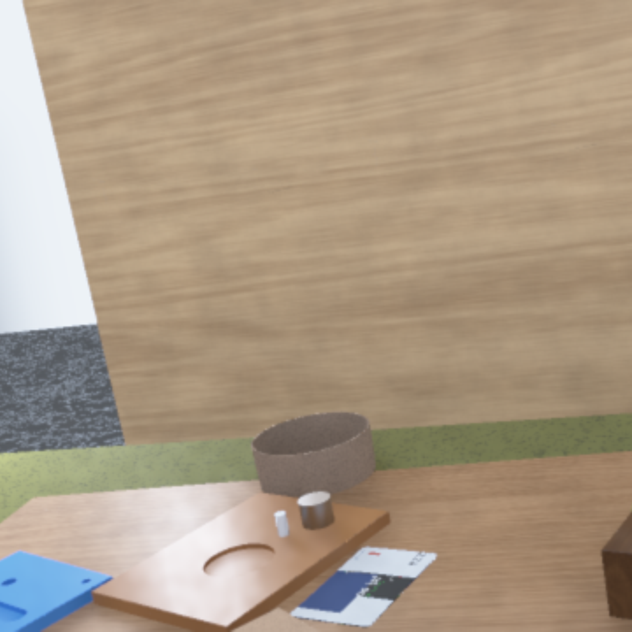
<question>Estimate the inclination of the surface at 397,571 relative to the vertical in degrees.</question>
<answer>90</answer>
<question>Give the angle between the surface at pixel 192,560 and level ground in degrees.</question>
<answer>0</answer>
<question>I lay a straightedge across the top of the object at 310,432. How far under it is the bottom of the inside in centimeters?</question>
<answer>3.2</answer>
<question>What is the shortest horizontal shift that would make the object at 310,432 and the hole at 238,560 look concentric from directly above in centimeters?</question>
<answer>15.6</answer>
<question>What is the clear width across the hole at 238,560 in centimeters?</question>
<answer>4.6</answer>
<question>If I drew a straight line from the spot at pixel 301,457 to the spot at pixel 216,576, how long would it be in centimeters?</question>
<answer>12.9</answer>
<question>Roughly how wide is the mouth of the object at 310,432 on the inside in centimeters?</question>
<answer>9.0</answer>
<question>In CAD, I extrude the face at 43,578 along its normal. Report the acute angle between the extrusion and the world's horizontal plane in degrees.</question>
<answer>90</answer>
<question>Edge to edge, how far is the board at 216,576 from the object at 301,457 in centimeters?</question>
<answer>1.0</answer>
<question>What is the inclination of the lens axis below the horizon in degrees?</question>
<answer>12</answer>
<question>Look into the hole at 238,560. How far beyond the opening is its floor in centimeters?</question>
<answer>0.4</answer>
